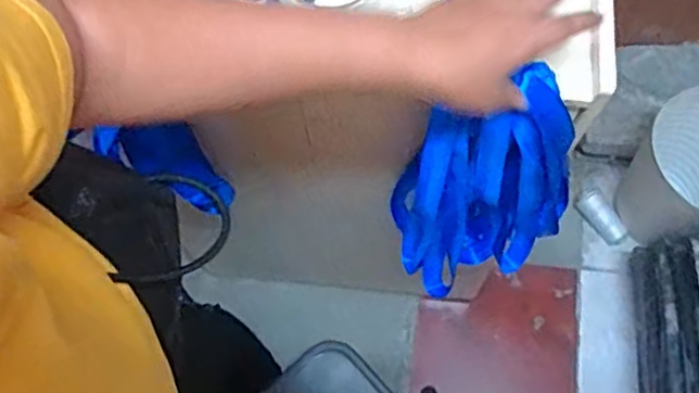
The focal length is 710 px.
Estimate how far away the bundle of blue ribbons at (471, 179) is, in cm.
68.7
